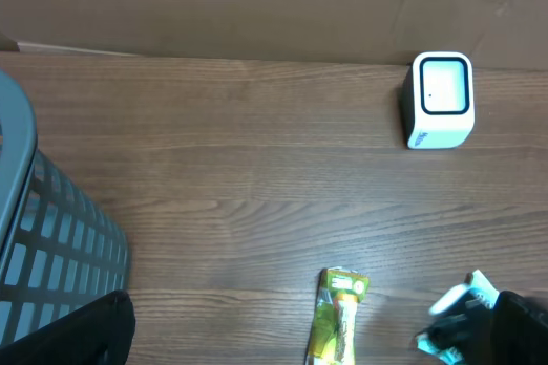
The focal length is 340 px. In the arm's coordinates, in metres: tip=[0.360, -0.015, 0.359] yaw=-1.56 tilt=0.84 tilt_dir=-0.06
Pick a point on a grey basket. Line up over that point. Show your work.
Grey basket: pixel (49, 255)
Where the gripper would land: (284, 322)
Error right in the picture ≈ -0.185 m
Error up in the picture ≈ 0.044 m
Picture right, in the arm's axes = (cos(yaw), sin(yaw)) = (cos(-1.56), sin(-1.56)) = (0.011, -1.000)
Picture up, in the arm's axes = (-sin(yaw), cos(yaw)) = (1.000, 0.011)
Move = error right × picture right + error up × picture up = -0.185 × (0.011, -1.000) + 0.044 × (1.000, 0.011) = (0.042, 0.185) m
Goal = tip + move = (0.360, -0.015) + (0.042, 0.185) = (0.402, 0.170) m
Distance to move = √(0.042² + 0.185²) = 0.190 m
Already lined up (within 0.02 m)? 0.190 ≥ 0.02, so no
